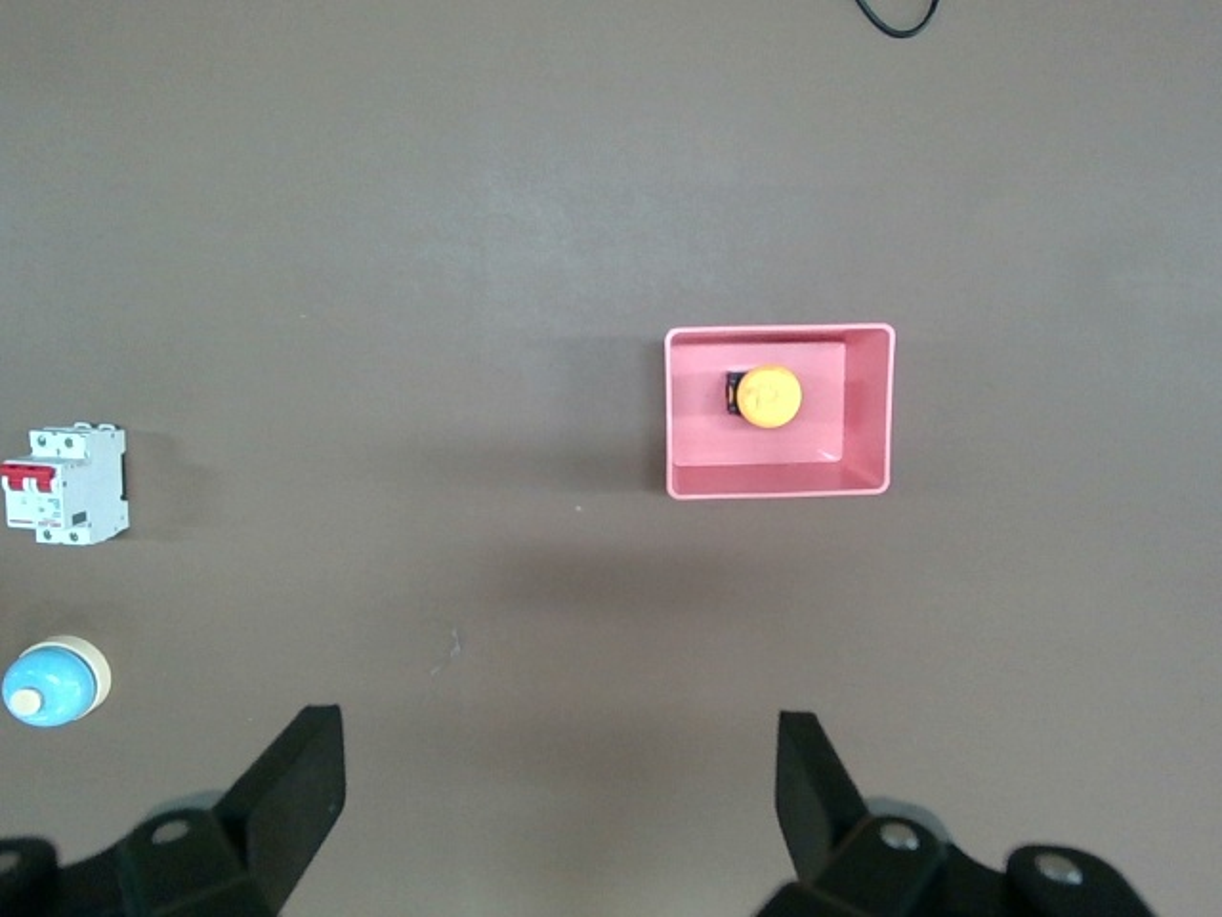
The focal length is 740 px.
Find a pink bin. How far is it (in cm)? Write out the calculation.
Position in the image: (833, 449)
Edges: (668, 412), (891, 409)
Span in pixels = √((891 − 668)² + (412 − 409)²) = 223 px
Physical span ≈ 15.3 cm
Depth = focal length × physical span ÷ span in pixels = 740 × 15.3 ÷ 223 = 50.8 cm
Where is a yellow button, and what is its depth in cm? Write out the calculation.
Position in the image: (770, 390)
Edges: (736, 396), (800, 396)
Span in pixels = 800 − 736 = 64 px
Physical span ≈ 4.0 cm
Depth = focal length × physical span ÷ span in pixels = 740 × 4.0 ÷ 64 = 46.2 cm
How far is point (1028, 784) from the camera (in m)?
0.59
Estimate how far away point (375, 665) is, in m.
0.56
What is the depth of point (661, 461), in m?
0.54
